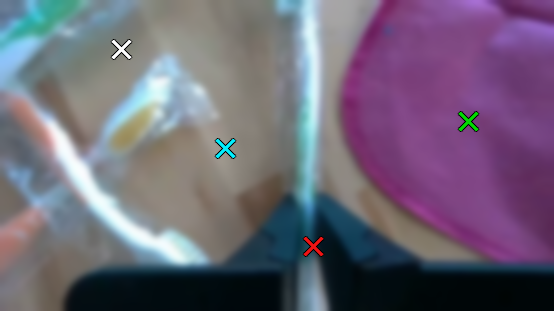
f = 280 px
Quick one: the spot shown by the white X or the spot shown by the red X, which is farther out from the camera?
The spot shown by the white X.
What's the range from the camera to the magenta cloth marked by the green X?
11.2 centimeters.
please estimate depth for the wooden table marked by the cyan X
11.3 centimeters.
